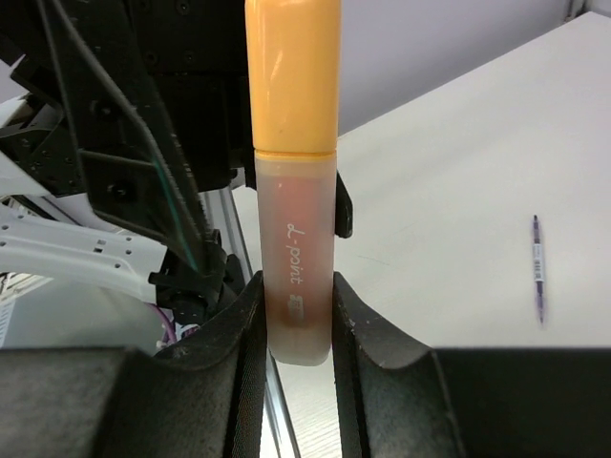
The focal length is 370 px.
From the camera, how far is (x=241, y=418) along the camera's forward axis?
0.074 m

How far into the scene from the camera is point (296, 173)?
0.332 feet

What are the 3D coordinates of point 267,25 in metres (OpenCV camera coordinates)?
(-0.008, -0.048, 0.087)

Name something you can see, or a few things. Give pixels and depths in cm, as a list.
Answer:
- dark pen (539, 272): 40.8 cm
- pale orange pen (294, 258): 11.3 cm

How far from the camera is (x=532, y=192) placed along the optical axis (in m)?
0.472

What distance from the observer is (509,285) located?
0.413 m

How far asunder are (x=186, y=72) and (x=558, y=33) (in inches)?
28.95

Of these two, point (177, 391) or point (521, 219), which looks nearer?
point (177, 391)

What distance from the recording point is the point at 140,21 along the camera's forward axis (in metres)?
0.136

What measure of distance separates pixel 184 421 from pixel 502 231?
479 mm

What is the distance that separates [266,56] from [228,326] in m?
0.067

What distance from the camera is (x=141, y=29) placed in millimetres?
137

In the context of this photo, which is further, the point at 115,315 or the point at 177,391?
the point at 115,315

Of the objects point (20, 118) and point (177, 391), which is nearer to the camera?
point (177, 391)

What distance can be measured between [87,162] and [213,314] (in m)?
0.336

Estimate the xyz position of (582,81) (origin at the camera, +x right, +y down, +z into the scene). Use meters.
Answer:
(0.416, -0.222, 0.552)

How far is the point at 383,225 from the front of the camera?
0.521 m

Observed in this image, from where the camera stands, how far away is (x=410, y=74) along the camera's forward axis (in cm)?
68.9
